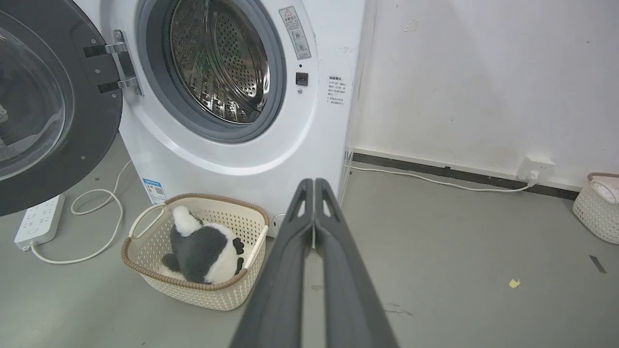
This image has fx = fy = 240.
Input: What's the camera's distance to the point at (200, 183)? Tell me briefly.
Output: 0.643 meters or so.
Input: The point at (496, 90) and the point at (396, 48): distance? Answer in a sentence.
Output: It's about 0.367 meters.
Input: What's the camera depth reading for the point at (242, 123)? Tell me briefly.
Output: 0.545 meters.
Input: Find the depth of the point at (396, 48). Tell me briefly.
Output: Maybe 0.801 meters.
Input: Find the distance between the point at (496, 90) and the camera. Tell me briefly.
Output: Looks like 0.782 meters.
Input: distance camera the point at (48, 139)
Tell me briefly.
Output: Somewhere near 0.443 meters.
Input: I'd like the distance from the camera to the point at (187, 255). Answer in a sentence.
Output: That's 0.544 meters.
